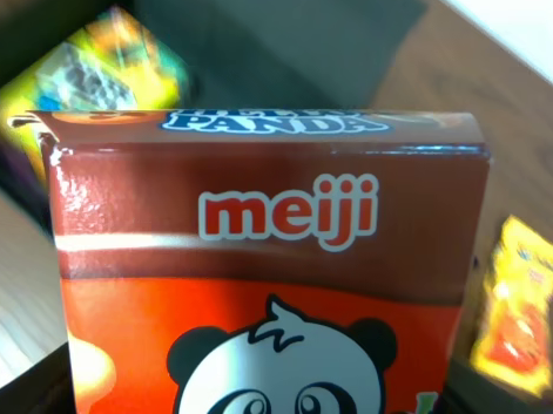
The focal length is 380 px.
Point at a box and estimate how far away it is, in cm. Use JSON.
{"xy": [264, 228], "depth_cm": 5.1}
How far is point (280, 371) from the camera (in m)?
0.06
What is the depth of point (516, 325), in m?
0.30
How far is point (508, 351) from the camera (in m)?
0.29
